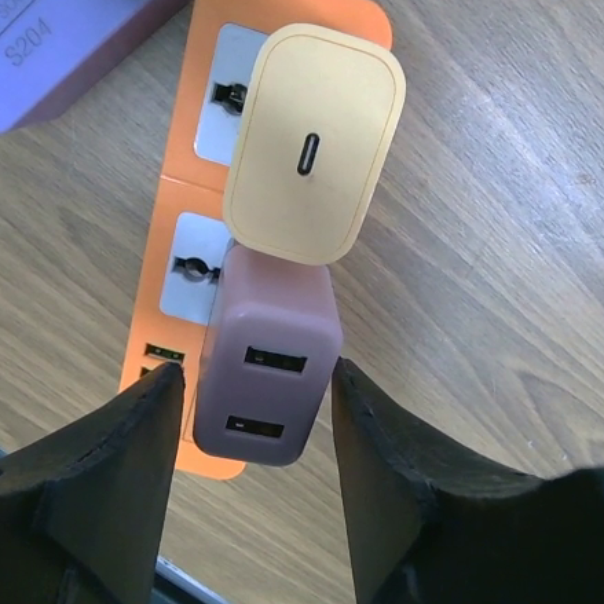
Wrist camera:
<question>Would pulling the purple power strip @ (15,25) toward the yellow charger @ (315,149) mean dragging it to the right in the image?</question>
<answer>yes</answer>
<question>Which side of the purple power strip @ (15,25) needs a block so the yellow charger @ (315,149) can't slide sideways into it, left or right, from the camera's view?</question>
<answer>right</answer>
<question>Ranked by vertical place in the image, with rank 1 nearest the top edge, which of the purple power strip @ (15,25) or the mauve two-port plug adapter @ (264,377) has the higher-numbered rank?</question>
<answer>the mauve two-port plug adapter</answer>
